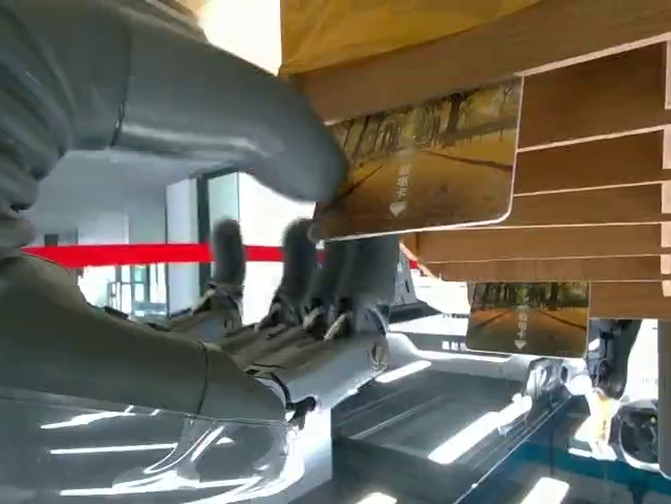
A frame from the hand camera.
the card near (428, 162) depth estimate: 11.2 cm
3D dist the card near (428, 162) to the spot at pixel (482, 324): 13.5 cm
distance camera to the spot at pixel (547, 246): 19.0 cm
spatial distance the spot at pixel (645, 402) to the spot at pixel (481, 64): 214.5 cm
z offset the spot at pixel (645, 402) from the spot at pixel (622, 250): 158.7 cm
the spot at pixel (571, 252) depth value: 18.4 cm
